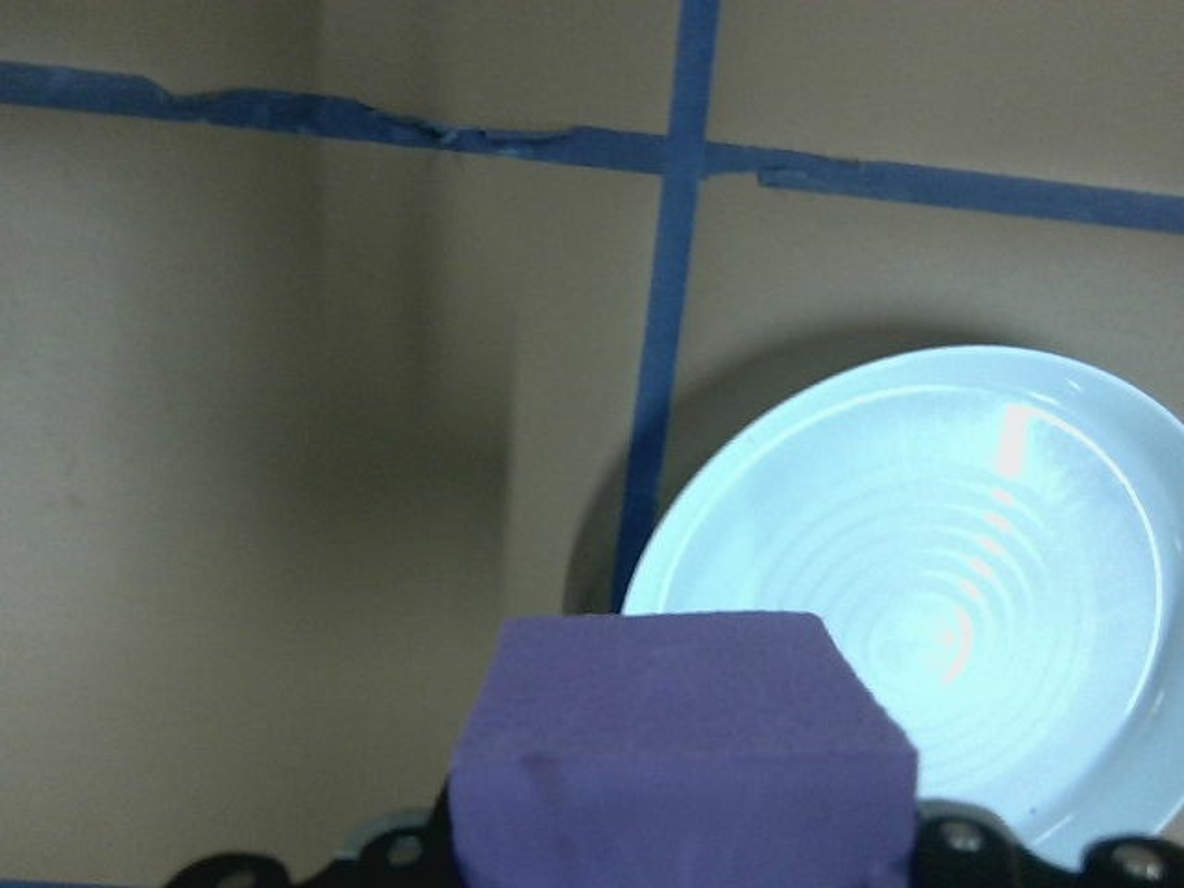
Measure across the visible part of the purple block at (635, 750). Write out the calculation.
Physical span ≈ 5.9 cm
Endpoints: (456, 750), (912, 750)
Span in the image = 912 − 456 = 456 px
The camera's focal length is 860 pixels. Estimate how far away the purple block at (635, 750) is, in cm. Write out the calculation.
Depth = focal length × physical span ÷ span in the image = 860 × 5.9 ÷ 456 = 11.1 cm
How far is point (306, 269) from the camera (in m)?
0.229
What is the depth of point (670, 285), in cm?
23.5
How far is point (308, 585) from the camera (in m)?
0.250
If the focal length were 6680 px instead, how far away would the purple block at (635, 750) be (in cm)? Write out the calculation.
Depth = focal length × physical span ÷ span in the image = 6680 × 5.9 ÷ 456 = 86.4 cm
